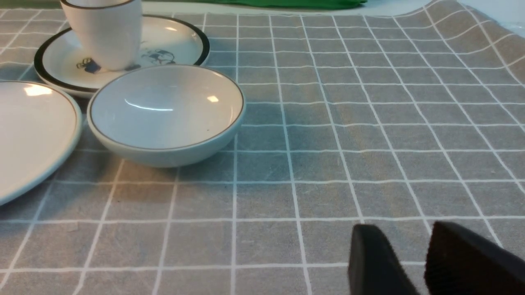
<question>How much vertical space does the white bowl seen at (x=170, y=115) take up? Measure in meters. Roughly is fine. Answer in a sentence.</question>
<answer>The white bowl seen at (x=170, y=115) stands 0.05 m high.</answer>
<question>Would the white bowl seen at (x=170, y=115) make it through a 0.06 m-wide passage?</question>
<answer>no</answer>
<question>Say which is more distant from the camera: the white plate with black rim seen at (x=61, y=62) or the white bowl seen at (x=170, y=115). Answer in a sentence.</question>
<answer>As for the white plate with black rim seen at (x=61, y=62) and the white bowl seen at (x=170, y=115), the farther away is the white plate with black rim.</answer>
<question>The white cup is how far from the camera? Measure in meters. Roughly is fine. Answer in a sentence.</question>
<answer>The white cup lies at roughly 0.38 m from the camera.</answer>
